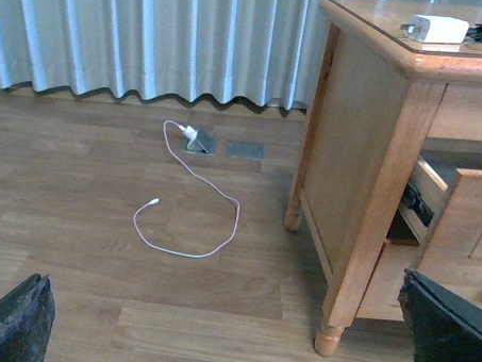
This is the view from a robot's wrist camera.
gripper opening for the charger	2.9 centimeters
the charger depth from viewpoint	44.6 centimeters
